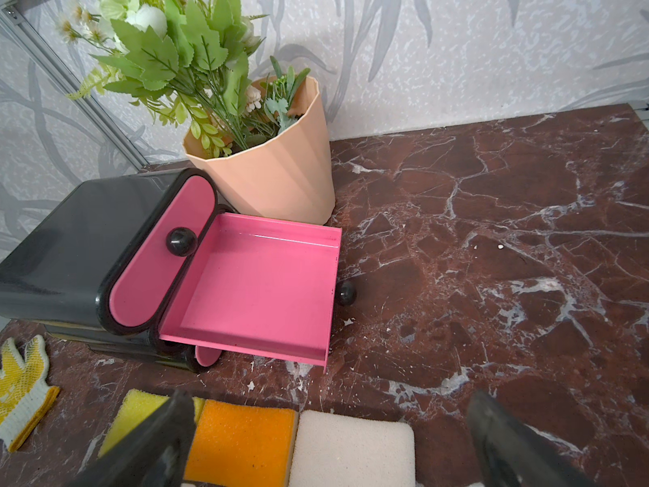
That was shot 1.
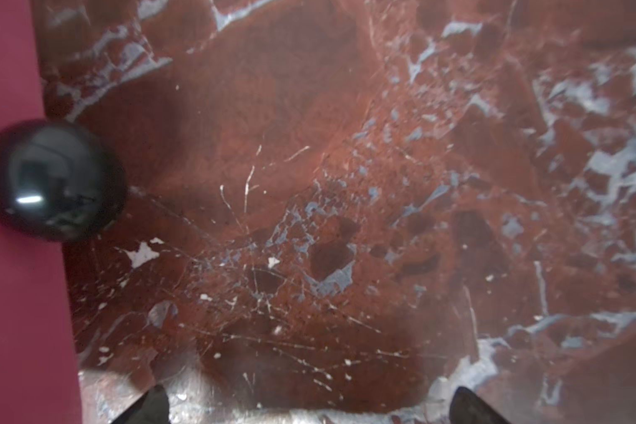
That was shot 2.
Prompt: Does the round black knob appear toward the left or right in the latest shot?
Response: Left.

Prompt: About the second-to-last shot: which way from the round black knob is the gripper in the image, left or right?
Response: Right.

